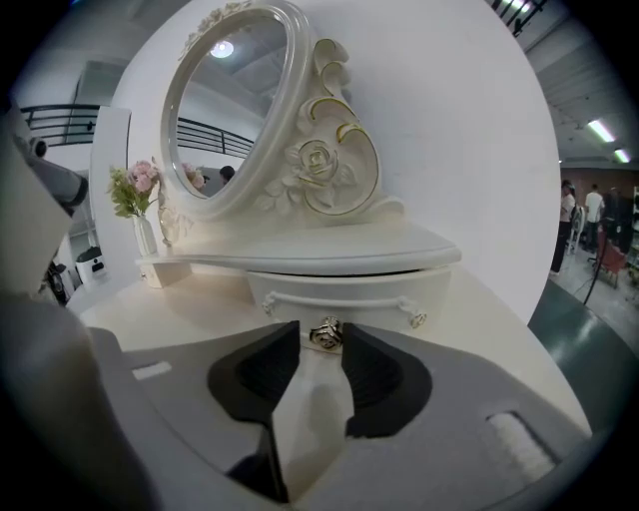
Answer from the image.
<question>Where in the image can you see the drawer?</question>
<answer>(339, 294)</answer>
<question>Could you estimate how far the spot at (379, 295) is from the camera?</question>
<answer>10.1cm</answer>
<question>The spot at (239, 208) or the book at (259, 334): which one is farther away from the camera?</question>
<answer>I don't see a book.</answer>
